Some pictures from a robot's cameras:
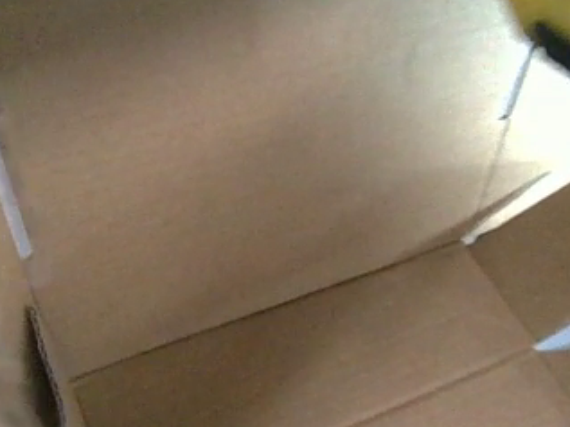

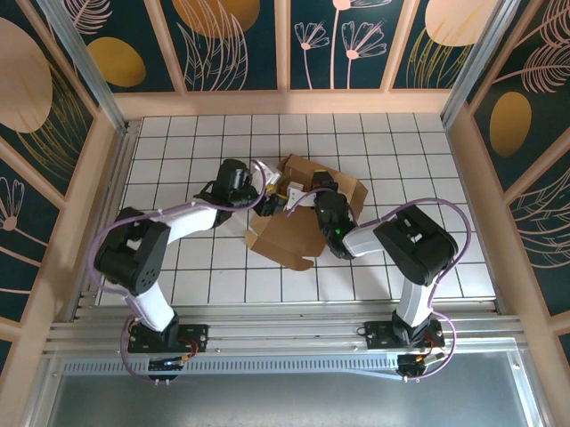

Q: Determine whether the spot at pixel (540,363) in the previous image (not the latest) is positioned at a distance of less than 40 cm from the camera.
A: yes
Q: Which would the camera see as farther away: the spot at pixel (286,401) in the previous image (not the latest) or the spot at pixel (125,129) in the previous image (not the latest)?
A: the spot at pixel (286,401) in the previous image (not the latest)
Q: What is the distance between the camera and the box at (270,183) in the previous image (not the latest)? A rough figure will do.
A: approximately 19 cm
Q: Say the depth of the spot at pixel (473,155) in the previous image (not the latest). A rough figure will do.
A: approximately 23 cm
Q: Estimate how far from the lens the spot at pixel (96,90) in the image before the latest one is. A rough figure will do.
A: approximately 15 cm
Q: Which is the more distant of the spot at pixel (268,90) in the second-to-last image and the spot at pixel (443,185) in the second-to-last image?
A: the spot at pixel (443,185) in the second-to-last image
